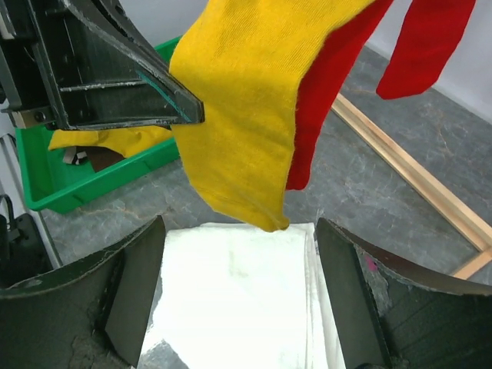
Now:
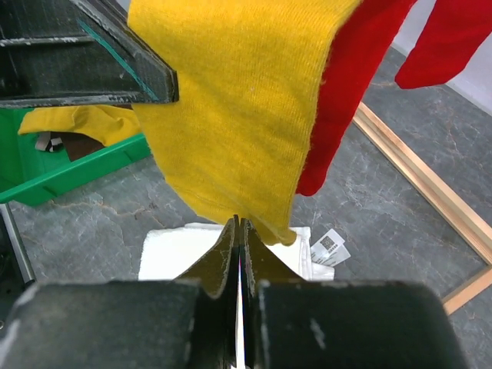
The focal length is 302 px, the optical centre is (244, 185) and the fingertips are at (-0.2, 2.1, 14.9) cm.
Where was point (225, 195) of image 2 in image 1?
[236, 191]
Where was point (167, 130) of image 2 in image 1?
[194, 142]
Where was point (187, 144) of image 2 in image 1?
[209, 152]
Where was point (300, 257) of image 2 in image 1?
[306, 249]
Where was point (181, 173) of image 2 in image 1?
[203, 176]
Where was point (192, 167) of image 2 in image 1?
[211, 171]
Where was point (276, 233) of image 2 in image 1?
[273, 217]
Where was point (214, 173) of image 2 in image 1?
[228, 174]
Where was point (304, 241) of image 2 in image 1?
[309, 235]
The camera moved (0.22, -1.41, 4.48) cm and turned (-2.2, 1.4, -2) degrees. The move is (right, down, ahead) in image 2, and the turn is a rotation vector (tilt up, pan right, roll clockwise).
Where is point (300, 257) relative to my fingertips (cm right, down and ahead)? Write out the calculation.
Same point in image 1: (306, 249)
Lens distortion: small
Without the rotation = (306, 249) rotated by (2.2, -1.4, 2) degrees = (296, 239)
Disparity in y = 239 − 257 = -18 px
Pixels from centre = 239 − 185 = 54 px
Depth = (focal length × move down − pixels from centre × move ahead) ÷ disparity = (302 × (-1.41) − 54 × 4.48) ÷ (-18) = (-425.82 − 241.92) ÷ (-18) = -667.74 ÷ (-18) = 37.1 cm
Right of the camera ≈ 7.0 cm
Down from the camera ≈ 9.0 cm
From the fingertips = (right, down, depth) − fingertips = (7.0, 9.0, 37.1) − (-0.2, 2.1, 14.9) = (7.2, 6.9, 22.2) cm
Between the fingers? no
